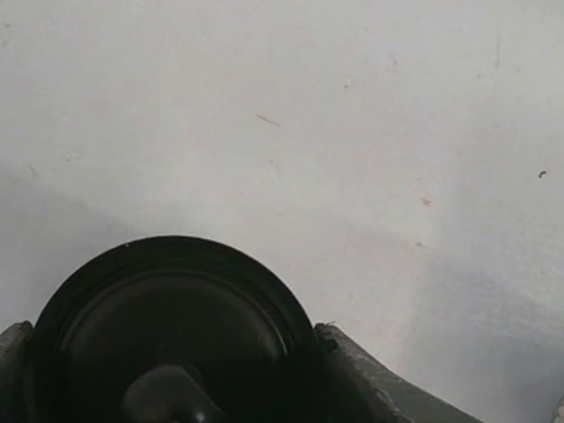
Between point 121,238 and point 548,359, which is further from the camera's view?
point 548,359

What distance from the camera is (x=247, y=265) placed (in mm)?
133

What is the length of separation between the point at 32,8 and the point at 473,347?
20.9 centimetres

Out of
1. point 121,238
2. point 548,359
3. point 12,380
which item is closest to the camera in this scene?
point 12,380

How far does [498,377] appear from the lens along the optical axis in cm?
24.9

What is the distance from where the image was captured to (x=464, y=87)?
261 millimetres

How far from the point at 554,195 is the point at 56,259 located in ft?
0.620

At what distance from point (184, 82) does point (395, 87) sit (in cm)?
8.0

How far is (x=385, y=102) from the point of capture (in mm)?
255

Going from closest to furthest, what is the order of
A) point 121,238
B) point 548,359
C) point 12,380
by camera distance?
point 12,380 < point 121,238 < point 548,359

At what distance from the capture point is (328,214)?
246 mm

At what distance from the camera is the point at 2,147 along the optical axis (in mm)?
229

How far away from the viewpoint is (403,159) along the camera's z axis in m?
0.254

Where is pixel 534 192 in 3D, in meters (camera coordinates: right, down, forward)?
(0.094, -0.007, 0.260)

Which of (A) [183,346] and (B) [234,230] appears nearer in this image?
(A) [183,346]

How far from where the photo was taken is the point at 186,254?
0.428ft

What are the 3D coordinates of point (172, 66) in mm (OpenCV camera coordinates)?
(-42, -55, 244)

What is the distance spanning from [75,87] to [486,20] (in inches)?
6.27

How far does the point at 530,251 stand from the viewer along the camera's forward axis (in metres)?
0.257

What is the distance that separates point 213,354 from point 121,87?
0.145 metres

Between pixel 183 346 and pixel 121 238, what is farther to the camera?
pixel 121 238

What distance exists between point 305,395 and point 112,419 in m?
0.039

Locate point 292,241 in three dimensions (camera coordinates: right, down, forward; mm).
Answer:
(3, 11, 243)
